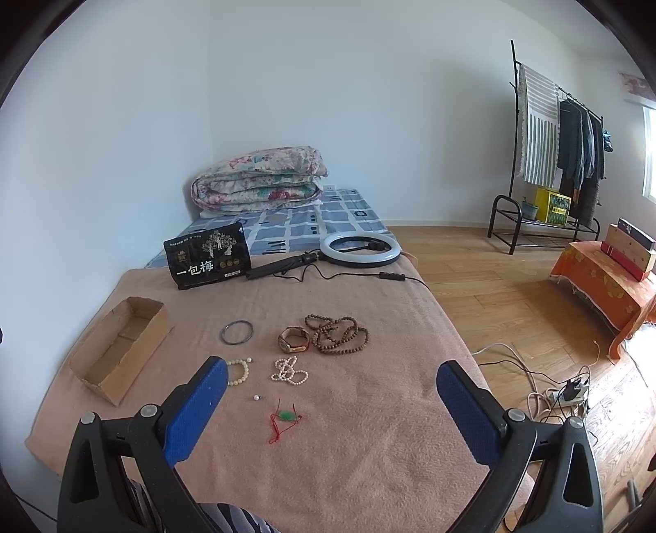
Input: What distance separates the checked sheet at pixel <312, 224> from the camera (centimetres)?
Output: 108.3 centimetres
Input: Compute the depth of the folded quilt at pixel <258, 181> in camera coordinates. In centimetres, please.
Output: 122.7 centimetres
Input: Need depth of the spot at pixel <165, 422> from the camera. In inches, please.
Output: 2.4 inches
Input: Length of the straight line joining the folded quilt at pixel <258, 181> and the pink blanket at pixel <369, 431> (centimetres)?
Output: 126.5 centimetres
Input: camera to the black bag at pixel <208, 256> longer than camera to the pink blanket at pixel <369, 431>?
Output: yes
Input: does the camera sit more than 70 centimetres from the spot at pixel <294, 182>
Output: yes
